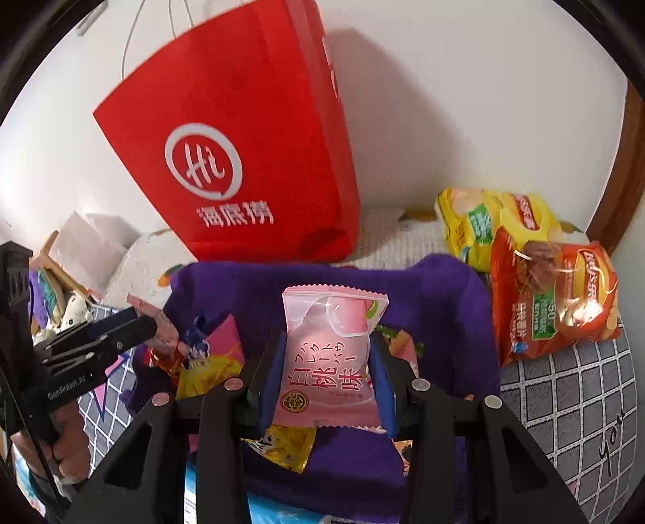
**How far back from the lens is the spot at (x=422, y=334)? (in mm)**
203 mm

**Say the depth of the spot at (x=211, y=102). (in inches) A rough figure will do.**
5 in

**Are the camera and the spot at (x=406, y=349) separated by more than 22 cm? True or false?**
false

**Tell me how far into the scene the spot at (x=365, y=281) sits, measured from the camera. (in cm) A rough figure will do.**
23 cm

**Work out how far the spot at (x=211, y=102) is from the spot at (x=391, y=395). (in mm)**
204 mm

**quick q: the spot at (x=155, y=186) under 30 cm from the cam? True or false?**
true

